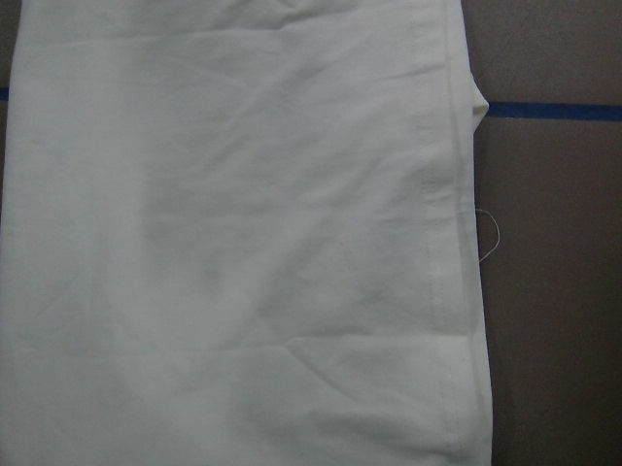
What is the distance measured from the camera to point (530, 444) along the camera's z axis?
10.30 inches

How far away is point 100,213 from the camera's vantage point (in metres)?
0.307

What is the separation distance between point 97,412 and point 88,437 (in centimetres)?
1.7

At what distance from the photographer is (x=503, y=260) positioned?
10.76 inches

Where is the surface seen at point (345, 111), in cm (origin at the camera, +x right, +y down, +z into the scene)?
(2.1, -7.6, 28.3)

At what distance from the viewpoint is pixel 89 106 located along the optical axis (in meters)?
0.320

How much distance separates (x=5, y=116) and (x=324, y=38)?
24.7 cm

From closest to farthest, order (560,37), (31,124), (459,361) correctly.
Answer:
(459,361)
(560,37)
(31,124)

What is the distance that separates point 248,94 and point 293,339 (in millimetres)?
159

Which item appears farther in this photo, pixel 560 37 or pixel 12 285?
pixel 12 285

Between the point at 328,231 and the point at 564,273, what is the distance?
14.2 centimetres

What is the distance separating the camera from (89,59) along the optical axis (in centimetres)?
32.4

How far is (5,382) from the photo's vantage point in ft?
1.020

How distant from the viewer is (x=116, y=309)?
29.7 cm

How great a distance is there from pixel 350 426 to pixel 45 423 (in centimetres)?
20.2

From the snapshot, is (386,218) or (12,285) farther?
(12,285)

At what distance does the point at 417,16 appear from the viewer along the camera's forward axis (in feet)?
0.943

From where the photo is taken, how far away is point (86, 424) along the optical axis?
290 millimetres

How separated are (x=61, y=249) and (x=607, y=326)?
35.3cm

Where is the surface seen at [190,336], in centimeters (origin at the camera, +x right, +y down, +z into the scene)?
(-7.8, 6.7, 28.7)

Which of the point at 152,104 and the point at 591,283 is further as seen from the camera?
the point at 152,104

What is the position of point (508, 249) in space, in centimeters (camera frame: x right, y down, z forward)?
(12.0, 1.1, 27.4)

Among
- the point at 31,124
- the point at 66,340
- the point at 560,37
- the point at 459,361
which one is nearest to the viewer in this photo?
the point at 459,361
